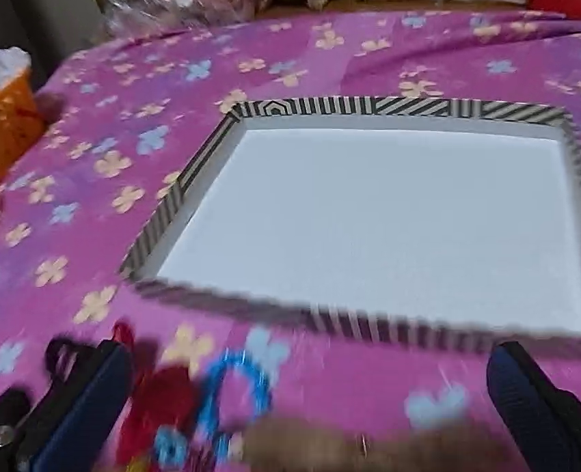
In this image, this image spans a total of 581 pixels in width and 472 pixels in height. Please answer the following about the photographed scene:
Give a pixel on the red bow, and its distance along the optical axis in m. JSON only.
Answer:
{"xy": [163, 404], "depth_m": 0.230}

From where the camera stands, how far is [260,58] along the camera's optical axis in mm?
600

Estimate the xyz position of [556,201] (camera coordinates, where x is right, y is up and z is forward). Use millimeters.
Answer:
(209, 27, 285)

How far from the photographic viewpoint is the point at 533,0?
24.61 inches

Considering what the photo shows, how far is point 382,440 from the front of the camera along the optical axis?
0.204 metres

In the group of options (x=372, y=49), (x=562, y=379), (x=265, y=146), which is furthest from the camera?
(x=372, y=49)

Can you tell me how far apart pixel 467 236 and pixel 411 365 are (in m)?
0.109

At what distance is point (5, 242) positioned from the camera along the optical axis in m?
0.436

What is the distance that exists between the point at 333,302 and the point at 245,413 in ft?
0.305

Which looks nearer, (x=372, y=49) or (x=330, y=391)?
(x=330, y=391)

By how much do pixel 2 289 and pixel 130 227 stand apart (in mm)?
170

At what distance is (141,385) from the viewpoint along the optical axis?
0.240m

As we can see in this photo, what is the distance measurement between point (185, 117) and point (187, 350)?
1.064 feet

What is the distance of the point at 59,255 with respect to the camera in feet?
1.275

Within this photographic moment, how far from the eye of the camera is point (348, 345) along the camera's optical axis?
9.99 inches

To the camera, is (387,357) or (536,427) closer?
(536,427)

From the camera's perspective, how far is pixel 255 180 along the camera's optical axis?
1.268 feet

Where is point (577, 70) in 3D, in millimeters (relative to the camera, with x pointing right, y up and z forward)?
(360, 206, 409)
